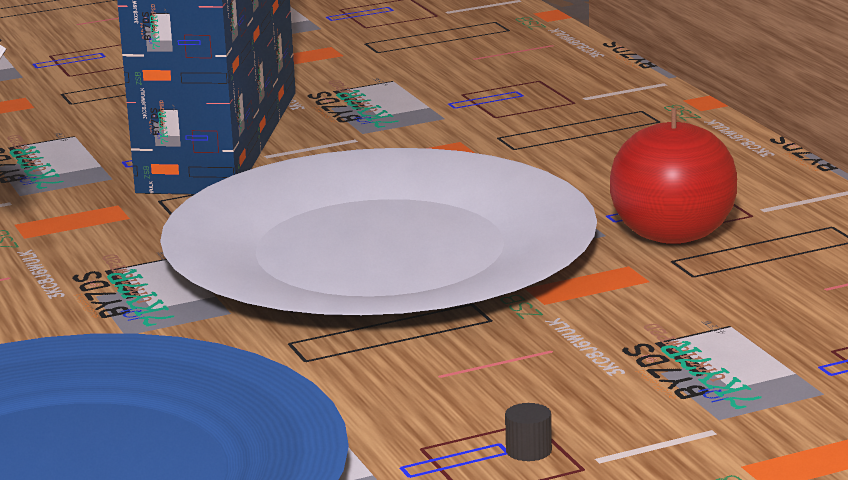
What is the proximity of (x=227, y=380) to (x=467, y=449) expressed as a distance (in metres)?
0.117

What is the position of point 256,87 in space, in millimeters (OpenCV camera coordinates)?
(-95, -87, 1278)

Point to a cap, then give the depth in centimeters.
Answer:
[528, 431], 93.5 centimeters

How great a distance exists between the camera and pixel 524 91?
137.8 centimetres

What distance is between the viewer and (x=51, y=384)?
100.6cm

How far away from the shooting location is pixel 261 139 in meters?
1.294

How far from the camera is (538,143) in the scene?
129.3cm

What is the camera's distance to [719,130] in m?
1.302

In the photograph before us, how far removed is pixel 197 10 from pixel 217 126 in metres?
0.066

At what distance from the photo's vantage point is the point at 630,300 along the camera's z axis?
1.087m

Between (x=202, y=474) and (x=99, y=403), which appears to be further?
(x=99, y=403)

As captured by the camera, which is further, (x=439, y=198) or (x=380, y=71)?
(x=380, y=71)

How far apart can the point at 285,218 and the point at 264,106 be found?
0.131m

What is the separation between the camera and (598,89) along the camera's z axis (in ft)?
4.517

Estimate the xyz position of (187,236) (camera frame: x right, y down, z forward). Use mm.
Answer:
(-121, -2, 1147)

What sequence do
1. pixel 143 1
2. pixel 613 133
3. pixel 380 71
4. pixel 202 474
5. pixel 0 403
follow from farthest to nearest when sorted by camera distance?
pixel 380 71
pixel 613 133
pixel 143 1
pixel 0 403
pixel 202 474

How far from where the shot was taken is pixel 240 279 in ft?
3.607

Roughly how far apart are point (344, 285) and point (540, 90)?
31.6 cm
